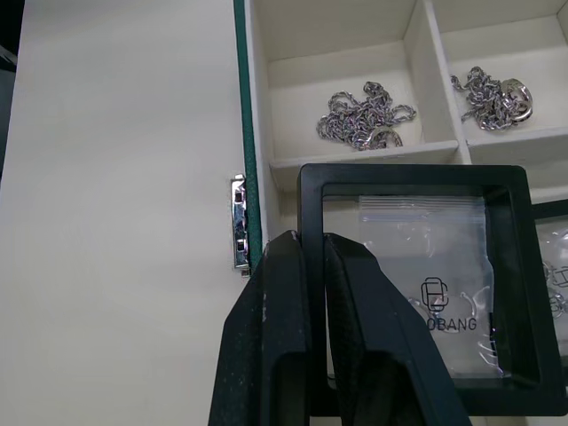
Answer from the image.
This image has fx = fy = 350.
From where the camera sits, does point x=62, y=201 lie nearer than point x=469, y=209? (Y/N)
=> N.
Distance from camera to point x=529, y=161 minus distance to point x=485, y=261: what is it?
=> 45 mm.
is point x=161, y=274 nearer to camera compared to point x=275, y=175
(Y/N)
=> N.
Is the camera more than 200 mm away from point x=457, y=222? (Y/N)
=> N.
